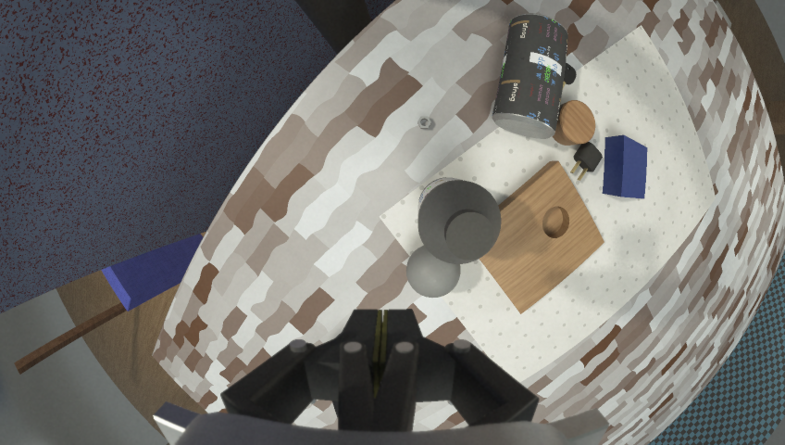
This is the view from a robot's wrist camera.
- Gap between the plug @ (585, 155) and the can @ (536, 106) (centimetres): 4.9cm
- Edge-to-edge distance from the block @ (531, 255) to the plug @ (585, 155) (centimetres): 1.1cm
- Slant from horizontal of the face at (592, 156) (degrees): 0°
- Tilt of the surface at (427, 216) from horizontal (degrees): 55°
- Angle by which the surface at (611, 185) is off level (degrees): 90°
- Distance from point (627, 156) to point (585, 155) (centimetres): 5.7cm
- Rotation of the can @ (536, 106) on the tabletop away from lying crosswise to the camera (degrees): 76°
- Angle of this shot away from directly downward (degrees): 12°
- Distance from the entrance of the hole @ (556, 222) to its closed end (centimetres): 1.7cm
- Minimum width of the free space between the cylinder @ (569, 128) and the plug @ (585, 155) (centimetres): 0.4cm
